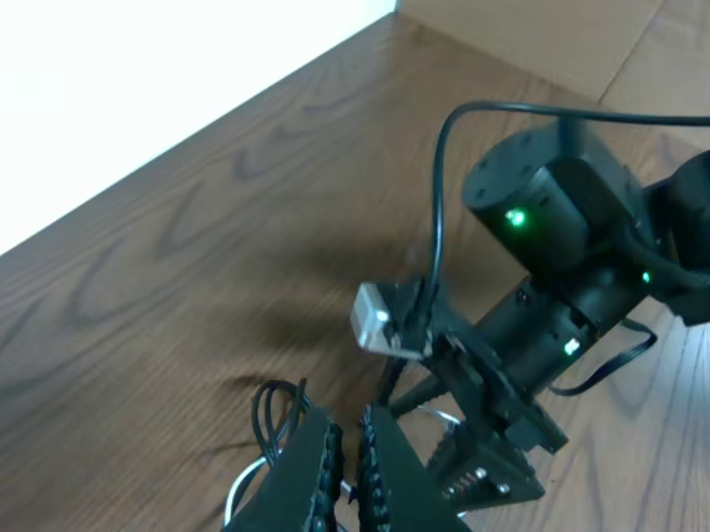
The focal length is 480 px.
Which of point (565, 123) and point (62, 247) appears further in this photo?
point (62, 247)

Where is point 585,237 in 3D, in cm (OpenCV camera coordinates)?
(11.7, -1.5, 24.4)

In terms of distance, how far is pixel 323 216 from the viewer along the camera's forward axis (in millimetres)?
542

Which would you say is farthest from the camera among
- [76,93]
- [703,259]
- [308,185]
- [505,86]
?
[505,86]

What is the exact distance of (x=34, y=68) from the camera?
0.378 meters

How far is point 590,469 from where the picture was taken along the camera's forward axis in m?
0.411

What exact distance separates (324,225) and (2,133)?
0.985 feet

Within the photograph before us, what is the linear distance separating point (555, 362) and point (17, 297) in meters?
0.432

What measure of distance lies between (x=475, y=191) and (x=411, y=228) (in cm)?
29.7

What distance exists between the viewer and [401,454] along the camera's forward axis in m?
0.073

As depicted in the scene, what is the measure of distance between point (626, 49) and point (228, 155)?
0.660 meters

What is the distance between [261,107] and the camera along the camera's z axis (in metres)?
0.653

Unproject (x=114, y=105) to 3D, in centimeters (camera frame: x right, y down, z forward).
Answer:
(-23.5, -15.7, 46.5)

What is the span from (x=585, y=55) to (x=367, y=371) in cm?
69.8

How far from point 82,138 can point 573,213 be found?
435 mm

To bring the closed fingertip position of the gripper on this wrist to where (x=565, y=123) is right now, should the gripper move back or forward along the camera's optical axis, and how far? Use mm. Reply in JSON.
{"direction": "forward", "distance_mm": 151}

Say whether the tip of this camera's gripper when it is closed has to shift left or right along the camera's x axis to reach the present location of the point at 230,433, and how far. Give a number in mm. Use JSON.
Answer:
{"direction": "left", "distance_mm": 96}

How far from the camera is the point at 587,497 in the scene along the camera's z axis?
1.293ft

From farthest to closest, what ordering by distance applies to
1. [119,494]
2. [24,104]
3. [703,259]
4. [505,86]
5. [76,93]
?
[505,86]
[76,93]
[24,104]
[119,494]
[703,259]

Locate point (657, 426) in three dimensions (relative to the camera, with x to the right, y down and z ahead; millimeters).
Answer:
(284, 151, 449)

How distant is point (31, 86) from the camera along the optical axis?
0.382 m

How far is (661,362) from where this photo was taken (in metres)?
0.500

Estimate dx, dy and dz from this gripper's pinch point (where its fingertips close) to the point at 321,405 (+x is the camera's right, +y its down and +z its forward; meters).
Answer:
(-0.026, 0.083, 0.307)

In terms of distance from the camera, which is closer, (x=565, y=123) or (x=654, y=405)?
(x=565, y=123)

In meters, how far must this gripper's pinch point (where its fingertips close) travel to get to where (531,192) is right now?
0.179

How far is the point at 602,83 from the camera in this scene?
0.820 metres
